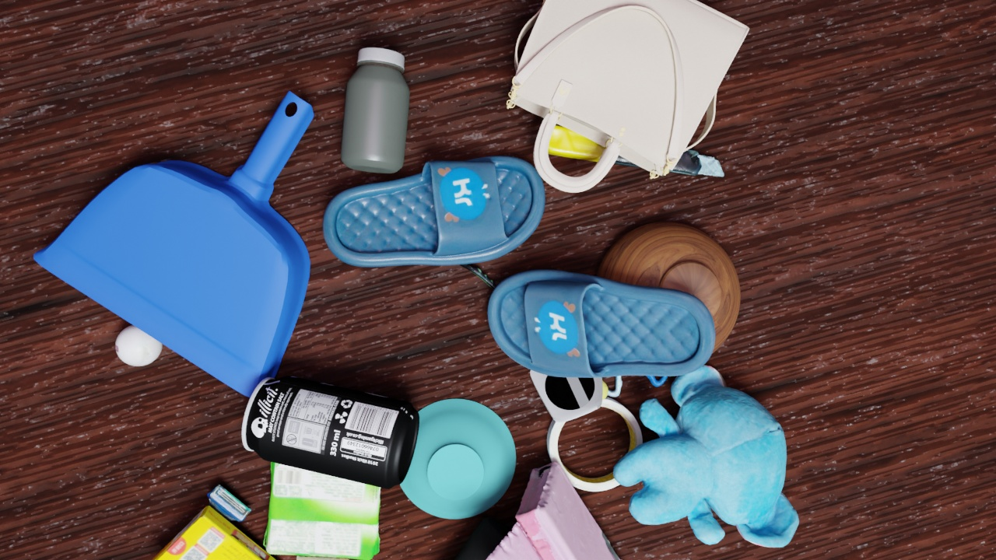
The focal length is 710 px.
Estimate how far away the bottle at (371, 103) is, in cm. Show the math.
Edges: (382, 48), (370, 172)
Actual size across the view ≈ 11.8 cm
Size in pixels = sqrt((382 - 370)^2 + (172 - 48)^2) = 125 px
Distance from the camera = focal length * actual size / size in pixels = 710 * 11.8 / 125 = 67.0 cm
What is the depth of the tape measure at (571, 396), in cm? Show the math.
Edges: (534, 386), (605, 393)
Actual size across the view ≈ 7.0 cm
Size in pixels = sqrt((605 - 534)^2 + (393 - 386)^2) = 71 px
Distance from the camera = focal length * actual size / size in pixels = 710 * 7.0 / 71 = 70.0 cm
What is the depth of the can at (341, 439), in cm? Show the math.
Edges: (245, 410), (414, 449)
Actual size across the view ≈ 16.1 cm
Size in pixels = sqrt((414 - 245)^2 + (449 - 410)^2) = 173 px
Distance from the camera = focal length * actual size / size in pixels = 710 * 16.1 / 173 = 66.1 cm
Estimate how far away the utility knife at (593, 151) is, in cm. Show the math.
Edges: (550, 139), (723, 170)
Actual size across the view ≈ 17.4 cm
Size in pixels = sqrt((723 - 550)^2 + (170 - 139)^2) = 176 px
Distance from the camera = focal length * actual size / size in pixels = 710 * 17.4 / 176 = 70.2 cm
